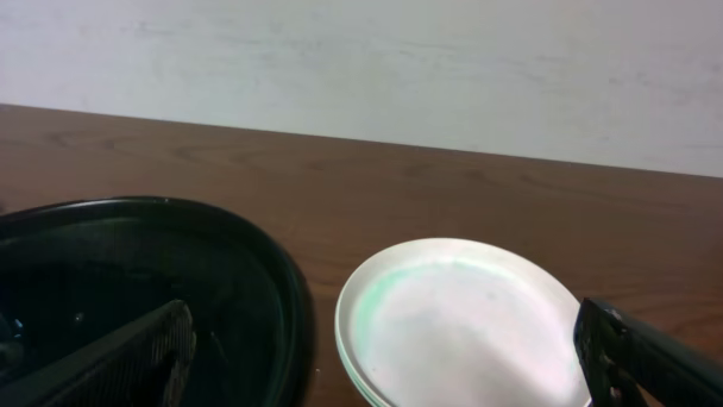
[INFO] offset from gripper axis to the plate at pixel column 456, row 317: right 6.2cm; down 15.0cm
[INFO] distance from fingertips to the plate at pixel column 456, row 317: 23.4cm
